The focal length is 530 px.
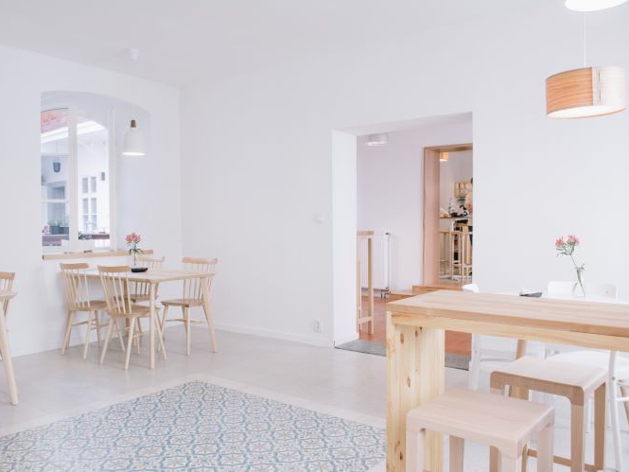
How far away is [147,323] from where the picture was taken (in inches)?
237

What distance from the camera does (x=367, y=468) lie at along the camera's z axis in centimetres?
264

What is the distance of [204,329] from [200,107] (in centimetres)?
259

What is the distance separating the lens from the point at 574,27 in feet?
12.8

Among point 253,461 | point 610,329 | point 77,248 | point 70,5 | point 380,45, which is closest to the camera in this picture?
point 610,329

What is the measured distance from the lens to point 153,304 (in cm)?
458

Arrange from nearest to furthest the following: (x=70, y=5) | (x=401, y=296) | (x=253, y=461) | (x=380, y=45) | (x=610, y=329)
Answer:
(x=610, y=329) < (x=253, y=461) < (x=70, y=5) < (x=380, y=45) < (x=401, y=296)

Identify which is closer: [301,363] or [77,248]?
[301,363]

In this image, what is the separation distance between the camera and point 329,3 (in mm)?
4038

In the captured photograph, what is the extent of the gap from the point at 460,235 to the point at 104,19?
257 inches

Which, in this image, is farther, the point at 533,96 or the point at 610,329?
the point at 533,96

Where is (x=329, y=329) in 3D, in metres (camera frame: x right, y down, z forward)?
(0.15, 0.92, 5.25)

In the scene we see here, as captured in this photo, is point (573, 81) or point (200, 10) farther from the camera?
point (200, 10)

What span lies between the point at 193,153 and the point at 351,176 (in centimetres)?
204

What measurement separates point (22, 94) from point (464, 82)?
13.2ft

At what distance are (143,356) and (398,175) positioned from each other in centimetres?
501

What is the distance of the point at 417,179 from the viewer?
823cm

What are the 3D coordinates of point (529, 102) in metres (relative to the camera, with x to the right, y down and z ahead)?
(1.63, -1.01, 4.09)

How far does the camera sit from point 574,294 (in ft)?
10.6

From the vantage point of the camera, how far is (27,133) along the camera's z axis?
502cm

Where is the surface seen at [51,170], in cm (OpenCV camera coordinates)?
(-301, -75, 607)

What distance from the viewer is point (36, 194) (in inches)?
200

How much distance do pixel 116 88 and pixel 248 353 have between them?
3221mm
